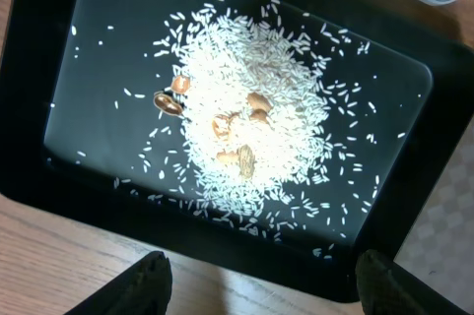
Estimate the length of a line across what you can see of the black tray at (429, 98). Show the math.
Actual size ≈ 27.3 cm
Opposite edges: (6, 40), (438, 175)
Size in the image = √((438 - 6)² + (175 - 40)²) = 453 px
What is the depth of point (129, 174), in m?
0.236
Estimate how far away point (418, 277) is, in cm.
26.9
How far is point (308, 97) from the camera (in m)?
0.225
